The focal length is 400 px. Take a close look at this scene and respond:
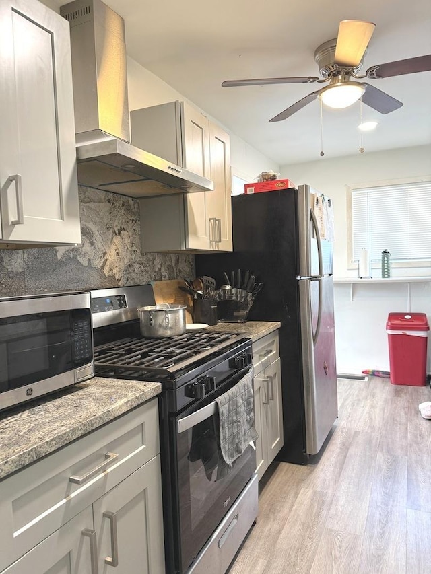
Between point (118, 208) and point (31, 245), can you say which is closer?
point (31, 245)

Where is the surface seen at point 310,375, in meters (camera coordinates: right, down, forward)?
(0.60, 0.55, 2.51)

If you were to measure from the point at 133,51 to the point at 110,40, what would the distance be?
0.61 meters

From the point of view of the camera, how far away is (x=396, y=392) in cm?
394

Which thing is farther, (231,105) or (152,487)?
(231,105)

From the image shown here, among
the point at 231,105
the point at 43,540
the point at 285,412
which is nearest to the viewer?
the point at 43,540

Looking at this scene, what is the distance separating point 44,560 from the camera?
873 millimetres

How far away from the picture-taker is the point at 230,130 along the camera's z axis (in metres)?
3.57

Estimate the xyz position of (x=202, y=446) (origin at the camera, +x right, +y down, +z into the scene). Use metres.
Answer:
(-0.05, 0.58, 1.46)

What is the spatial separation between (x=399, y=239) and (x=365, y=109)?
181 centimetres

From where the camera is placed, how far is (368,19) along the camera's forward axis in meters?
2.06

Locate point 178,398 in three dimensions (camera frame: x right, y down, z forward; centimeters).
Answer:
(-12, 37, 132)

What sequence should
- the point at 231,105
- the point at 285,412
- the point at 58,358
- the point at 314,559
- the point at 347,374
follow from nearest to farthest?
the point at 58,358 < the point at 314,559 < the point at 285,412 < the point at 231,105 < the point at 347,374

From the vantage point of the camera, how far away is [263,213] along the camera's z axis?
8.47 ft

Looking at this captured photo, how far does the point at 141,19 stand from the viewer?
1.97 metres

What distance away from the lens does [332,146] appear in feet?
13.9

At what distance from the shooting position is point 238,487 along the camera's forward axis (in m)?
1.75

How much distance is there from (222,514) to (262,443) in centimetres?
63

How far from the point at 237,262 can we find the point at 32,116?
169 cm

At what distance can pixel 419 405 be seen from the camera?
351cm

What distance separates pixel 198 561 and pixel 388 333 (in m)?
3.43

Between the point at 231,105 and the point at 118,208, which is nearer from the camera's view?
the point at 118,208

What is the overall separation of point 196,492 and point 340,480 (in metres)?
1.33
